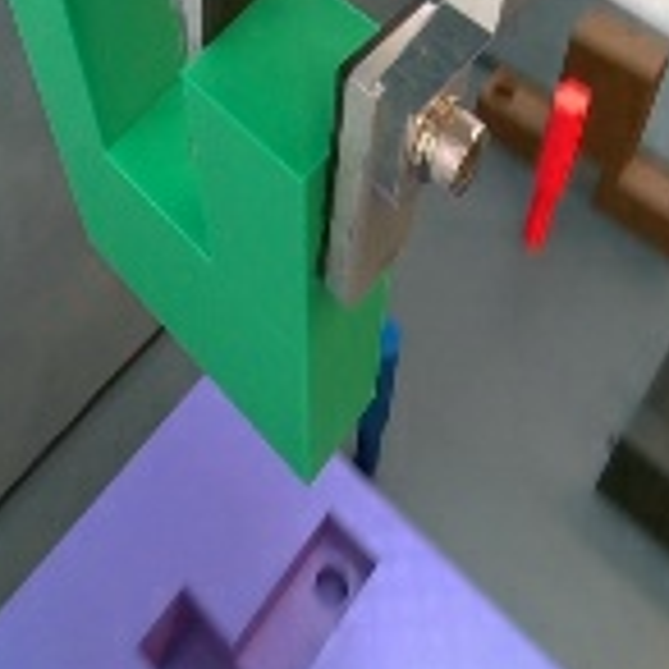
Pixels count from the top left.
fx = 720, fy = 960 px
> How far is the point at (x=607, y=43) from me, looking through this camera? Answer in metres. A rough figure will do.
0.52
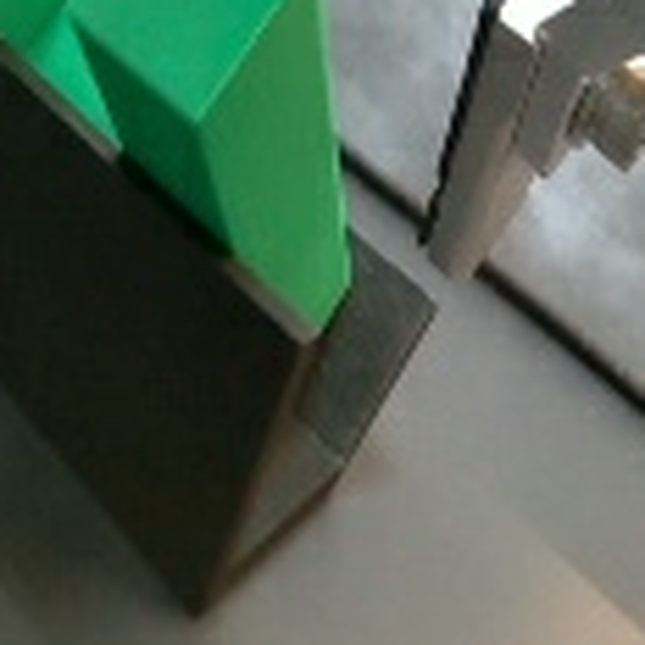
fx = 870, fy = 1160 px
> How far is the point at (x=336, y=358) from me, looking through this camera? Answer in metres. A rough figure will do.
0.22
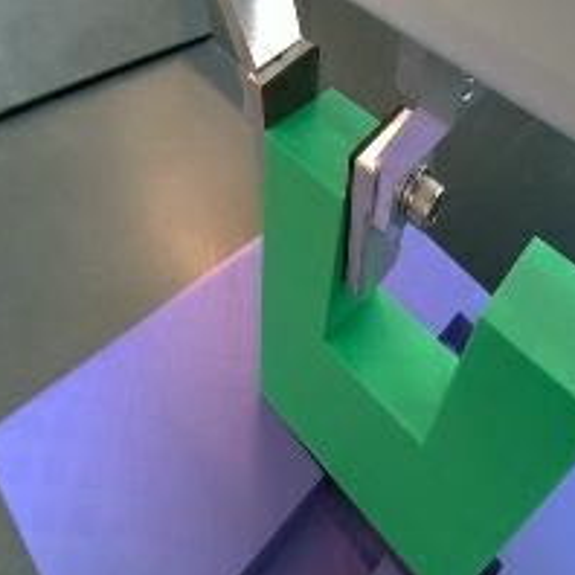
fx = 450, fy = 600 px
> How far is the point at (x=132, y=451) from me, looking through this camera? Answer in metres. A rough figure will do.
0.18
